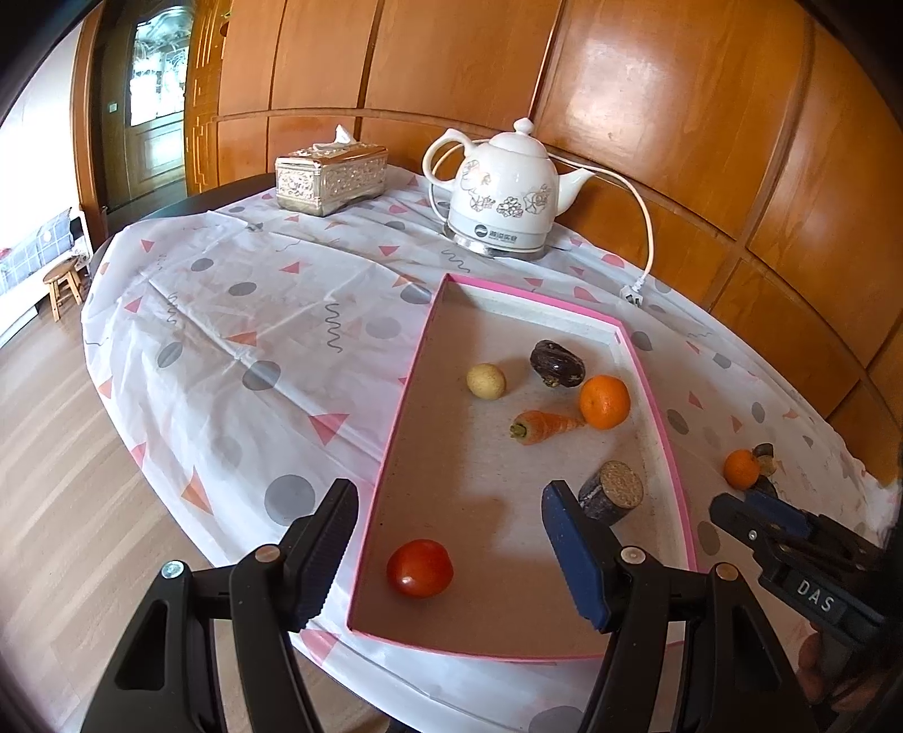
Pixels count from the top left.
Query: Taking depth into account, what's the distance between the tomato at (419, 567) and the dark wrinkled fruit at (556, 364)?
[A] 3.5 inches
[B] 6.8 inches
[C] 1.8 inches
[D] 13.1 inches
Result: B
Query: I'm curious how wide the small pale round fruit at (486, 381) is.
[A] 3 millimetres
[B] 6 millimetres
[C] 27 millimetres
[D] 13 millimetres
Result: C
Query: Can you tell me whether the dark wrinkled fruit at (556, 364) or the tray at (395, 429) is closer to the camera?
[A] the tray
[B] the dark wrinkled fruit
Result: A
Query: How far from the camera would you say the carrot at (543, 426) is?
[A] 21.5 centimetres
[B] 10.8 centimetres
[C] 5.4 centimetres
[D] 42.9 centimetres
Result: A
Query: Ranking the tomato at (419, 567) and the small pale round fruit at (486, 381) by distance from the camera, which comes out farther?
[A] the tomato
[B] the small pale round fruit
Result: B
